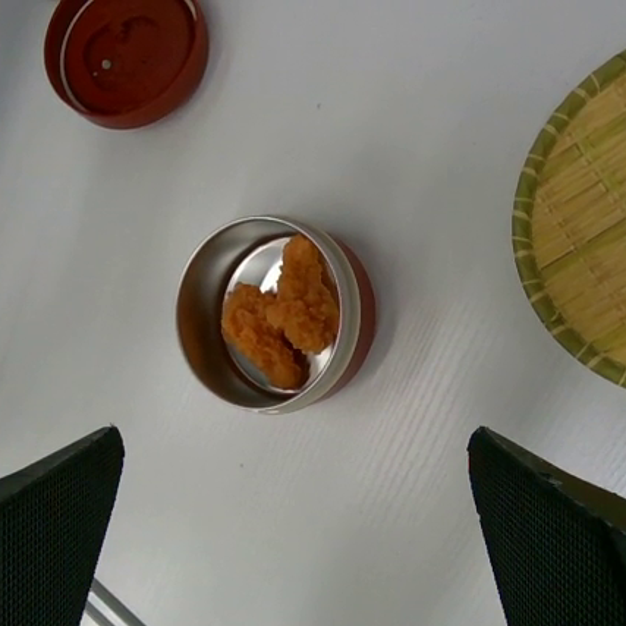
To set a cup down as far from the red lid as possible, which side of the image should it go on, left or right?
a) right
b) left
a) right
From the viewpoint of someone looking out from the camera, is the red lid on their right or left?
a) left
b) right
a) left
